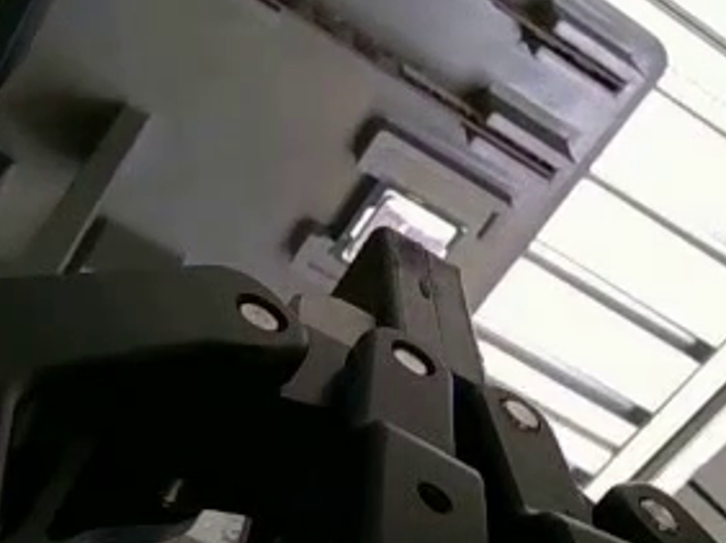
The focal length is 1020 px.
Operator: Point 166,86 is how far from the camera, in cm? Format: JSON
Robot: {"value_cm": 35}
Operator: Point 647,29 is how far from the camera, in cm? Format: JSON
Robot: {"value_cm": 34}
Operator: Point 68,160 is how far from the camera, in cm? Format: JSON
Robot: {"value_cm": 37}
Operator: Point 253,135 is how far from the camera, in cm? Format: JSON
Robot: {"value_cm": 36}
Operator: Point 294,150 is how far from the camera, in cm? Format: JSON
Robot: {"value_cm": 36}
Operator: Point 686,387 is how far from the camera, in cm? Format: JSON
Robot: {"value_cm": 42}
